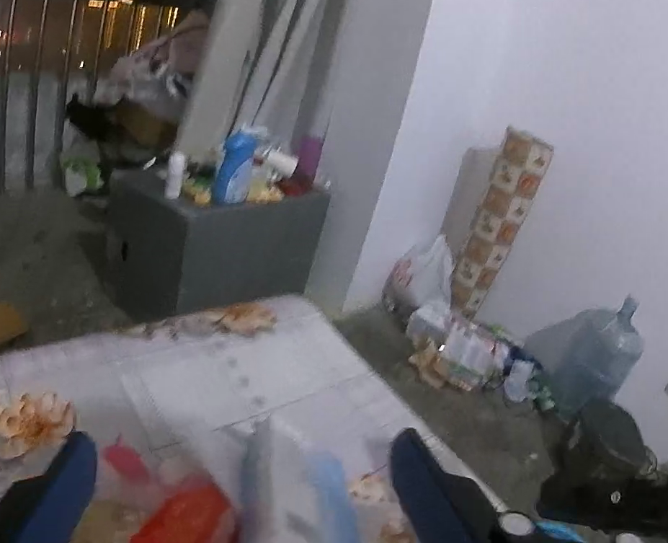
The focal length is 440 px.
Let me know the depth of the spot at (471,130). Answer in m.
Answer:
The camera is 1.630m from the spot at (471,130).
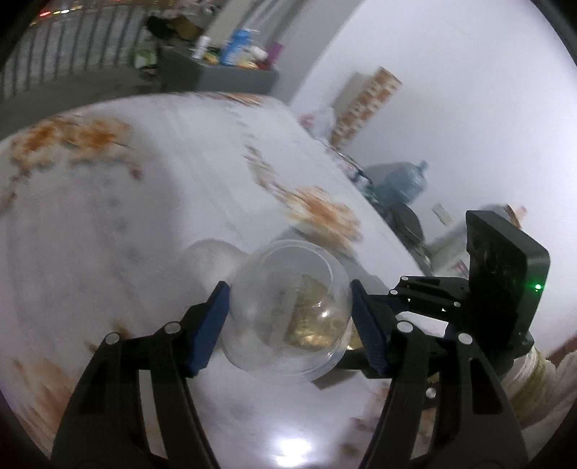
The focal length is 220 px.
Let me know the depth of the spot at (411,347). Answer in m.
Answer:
The camera is 0.063m from the spot at (411,347).
